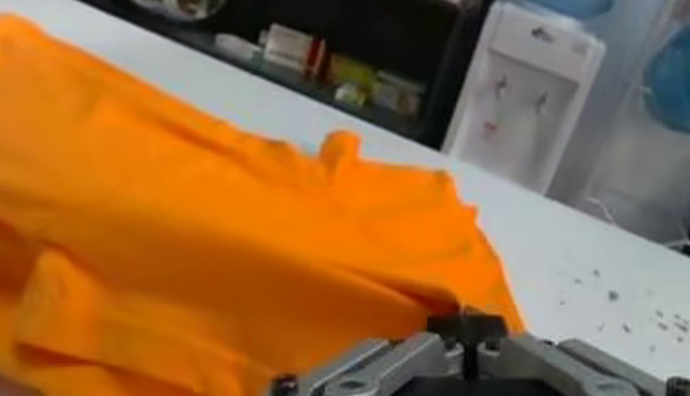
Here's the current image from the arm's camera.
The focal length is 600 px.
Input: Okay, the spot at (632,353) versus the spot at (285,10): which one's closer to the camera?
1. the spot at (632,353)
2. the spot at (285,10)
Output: 1. the spot at (632,353)
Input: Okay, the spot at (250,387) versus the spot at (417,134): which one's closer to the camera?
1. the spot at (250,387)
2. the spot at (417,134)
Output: 1. the spot at (250,387)
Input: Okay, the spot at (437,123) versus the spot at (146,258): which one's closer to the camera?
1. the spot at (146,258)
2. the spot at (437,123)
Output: 1. the spot at (146,258)
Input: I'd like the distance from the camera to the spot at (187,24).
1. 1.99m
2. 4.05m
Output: 1. 1.99m
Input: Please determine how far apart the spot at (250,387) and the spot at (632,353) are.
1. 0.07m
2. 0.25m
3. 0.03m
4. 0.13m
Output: 2. 0.25m
